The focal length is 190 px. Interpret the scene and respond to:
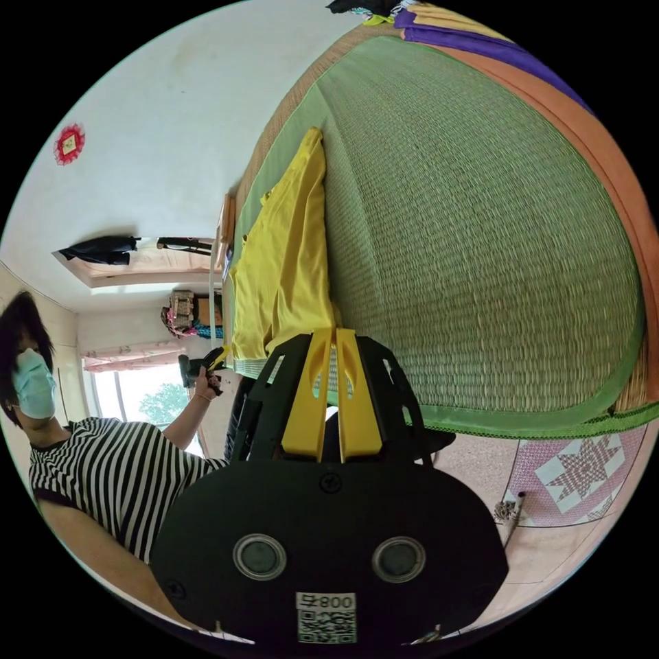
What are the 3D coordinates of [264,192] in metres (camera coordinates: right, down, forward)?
(-0.201, -0.410, 0.450)

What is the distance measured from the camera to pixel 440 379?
4.94 inches

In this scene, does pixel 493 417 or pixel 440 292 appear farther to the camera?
pixel 440 292

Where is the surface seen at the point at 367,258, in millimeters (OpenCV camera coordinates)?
(32, -74, 178)

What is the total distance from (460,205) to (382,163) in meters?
0.11

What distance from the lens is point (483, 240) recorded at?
9.5cm

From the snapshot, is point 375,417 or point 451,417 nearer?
point 375,417

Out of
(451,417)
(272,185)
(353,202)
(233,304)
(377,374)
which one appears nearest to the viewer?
(377,374)

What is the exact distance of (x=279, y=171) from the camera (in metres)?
0.37

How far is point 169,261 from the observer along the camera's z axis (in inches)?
55.84

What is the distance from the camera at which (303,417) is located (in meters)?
0.07

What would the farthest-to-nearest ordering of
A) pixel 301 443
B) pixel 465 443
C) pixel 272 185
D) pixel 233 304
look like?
pixel 233 304, pixel 465 443, pixel 272 185, pixel 301 443

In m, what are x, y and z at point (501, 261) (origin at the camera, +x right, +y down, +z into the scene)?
(0.104, -0.045, 0.088)

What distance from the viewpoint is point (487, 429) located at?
0.10m

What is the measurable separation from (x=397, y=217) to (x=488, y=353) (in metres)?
0.13

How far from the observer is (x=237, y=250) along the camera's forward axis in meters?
0.75

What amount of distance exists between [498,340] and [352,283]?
0.14 meters

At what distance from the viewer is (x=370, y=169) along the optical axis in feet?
0.54

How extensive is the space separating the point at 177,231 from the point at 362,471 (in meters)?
1.65

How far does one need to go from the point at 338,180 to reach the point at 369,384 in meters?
0.26

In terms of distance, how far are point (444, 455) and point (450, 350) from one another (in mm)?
740

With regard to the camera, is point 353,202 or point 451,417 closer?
point 451,417

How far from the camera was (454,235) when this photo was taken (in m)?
0.11
